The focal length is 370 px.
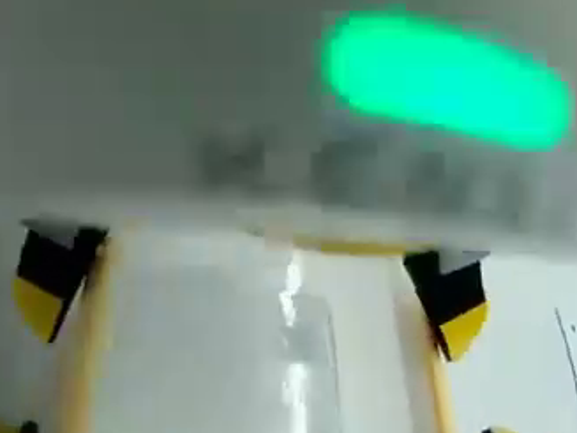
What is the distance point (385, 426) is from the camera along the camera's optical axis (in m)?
0.194

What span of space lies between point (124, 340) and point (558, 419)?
14.88 inches

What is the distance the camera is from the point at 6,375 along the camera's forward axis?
13.6 centimetres

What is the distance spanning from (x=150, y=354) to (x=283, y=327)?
0.080 m

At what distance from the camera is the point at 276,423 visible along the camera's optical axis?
0.574 feet

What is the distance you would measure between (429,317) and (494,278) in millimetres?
258

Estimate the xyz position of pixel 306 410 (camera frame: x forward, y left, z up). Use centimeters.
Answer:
(18.5, -1.1, -10.6)

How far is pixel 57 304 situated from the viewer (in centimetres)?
10.7

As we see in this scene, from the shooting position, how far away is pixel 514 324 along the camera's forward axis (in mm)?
300

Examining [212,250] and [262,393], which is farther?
[212,250]

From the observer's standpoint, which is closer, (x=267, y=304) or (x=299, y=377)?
(x=299, y=377)

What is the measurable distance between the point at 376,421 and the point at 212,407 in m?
0.100

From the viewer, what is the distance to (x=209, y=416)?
16.5cm

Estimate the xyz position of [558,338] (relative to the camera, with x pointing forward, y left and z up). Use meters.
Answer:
(0.319, -0.306, -0.120)

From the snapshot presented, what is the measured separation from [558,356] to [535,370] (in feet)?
0.203

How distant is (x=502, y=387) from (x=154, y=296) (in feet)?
0.901

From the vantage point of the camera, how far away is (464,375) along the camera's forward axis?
0.241 metres

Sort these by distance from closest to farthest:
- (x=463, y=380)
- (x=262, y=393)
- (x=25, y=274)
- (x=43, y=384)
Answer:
1. (x=25, y=274)
2. (x=43, y=384)
3. (x=262, y=393)
4. (x=463, y=380)

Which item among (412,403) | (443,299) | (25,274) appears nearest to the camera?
(25,274)

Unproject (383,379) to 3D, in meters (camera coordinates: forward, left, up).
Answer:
(0.215, -0.063, -0.101)

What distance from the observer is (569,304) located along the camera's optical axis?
37.0 centimetres

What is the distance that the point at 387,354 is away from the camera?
9.03 inches

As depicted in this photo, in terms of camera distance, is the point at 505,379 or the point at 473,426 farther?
the point at 505,379
